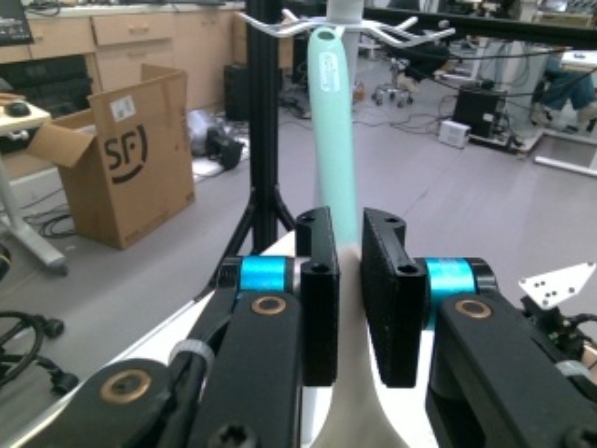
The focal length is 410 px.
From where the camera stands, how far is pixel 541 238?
2.01 m

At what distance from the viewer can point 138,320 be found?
140.5 cm

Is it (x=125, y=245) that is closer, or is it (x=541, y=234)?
(x=125, y=245)

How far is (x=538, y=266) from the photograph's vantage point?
70.85 inches

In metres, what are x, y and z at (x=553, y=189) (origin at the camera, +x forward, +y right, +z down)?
(2.511, 1.612, -0.219)

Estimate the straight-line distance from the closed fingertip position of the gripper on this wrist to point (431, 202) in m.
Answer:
2.30

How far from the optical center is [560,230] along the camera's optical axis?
81.82 inches

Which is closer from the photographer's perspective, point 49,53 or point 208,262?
point 208,262

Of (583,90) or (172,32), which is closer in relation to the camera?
(172,32)

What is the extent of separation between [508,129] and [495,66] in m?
0.53

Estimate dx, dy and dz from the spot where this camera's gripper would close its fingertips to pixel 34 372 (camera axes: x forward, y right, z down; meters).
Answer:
(1.095, -0.798, 0.435)

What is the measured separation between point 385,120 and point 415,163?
92.1 centimetres

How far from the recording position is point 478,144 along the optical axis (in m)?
3.12

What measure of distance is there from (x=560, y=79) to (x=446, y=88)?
49.00 inches

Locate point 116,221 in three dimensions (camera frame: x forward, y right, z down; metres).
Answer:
(1.661, -0.743, -0.012)

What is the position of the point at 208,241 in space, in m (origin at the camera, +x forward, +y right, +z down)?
(1.825, -0.406, 0.079)

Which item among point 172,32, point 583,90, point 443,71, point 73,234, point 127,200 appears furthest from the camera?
point 443,71

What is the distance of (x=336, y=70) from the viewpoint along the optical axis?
0.15 m

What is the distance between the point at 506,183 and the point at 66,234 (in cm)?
250.1

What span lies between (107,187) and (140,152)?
20.8cm

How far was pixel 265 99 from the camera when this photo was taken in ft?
4.19

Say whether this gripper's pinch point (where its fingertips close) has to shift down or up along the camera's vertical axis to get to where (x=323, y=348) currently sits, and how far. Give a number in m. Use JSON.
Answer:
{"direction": "down", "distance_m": 0.019}

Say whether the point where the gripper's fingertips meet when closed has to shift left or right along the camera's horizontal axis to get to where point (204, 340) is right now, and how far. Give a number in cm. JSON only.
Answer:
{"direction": "left", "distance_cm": 2.8}

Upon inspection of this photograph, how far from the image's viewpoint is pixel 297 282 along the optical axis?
82 millimetres

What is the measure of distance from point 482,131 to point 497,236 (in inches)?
54.23

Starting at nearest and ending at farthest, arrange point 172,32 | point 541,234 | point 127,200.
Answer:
point 127,200 → point 541,234 → point 172,32

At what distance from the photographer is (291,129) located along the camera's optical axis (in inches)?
126.54
